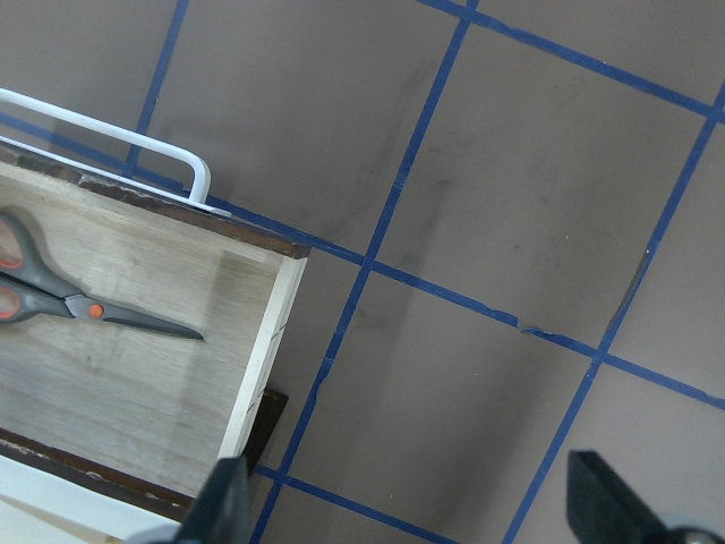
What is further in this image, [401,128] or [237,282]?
[401,128]

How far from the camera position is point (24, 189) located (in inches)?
15.46

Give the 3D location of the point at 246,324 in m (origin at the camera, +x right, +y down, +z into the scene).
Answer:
(-0.093, 0.042, 0.396)

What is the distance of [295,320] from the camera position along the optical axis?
514 millimetres

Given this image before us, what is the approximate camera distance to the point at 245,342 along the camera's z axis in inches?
15.62

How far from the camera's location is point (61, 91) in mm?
494

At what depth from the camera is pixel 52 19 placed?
1.591ft

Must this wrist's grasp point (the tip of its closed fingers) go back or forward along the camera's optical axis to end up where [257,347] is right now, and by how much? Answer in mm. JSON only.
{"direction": "forward", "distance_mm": 188}

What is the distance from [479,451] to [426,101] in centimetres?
34.3

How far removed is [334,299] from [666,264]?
1.027ft

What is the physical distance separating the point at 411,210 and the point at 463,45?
0.153m

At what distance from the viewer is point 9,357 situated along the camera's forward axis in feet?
1.311

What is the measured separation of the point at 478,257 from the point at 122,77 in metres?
0.374

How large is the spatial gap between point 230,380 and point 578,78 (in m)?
0.394

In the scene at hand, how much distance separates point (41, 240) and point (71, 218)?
0.096 feet

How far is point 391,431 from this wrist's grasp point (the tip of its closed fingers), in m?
0.379

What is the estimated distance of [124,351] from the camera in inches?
15.67

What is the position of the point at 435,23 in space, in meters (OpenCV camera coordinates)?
(0.059, -0.220, 0.468)

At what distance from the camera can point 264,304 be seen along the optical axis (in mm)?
395

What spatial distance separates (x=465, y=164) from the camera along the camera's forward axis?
48.4 centimetres

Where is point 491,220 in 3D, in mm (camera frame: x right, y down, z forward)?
(114, -45, 490)

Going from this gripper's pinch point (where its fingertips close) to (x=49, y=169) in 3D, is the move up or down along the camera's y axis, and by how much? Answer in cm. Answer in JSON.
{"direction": "up", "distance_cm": 12.5}

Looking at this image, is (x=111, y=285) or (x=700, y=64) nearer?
(x=111, y=285)

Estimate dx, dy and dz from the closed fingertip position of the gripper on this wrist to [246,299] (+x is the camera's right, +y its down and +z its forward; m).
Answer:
(-0.103, -0.037, 0.235)

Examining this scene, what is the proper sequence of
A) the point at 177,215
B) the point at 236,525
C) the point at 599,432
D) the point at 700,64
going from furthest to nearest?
the point at 599,432
the point at 700,64
the point at 177,215
the point at 236,525

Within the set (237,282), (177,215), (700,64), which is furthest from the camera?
(700,64)
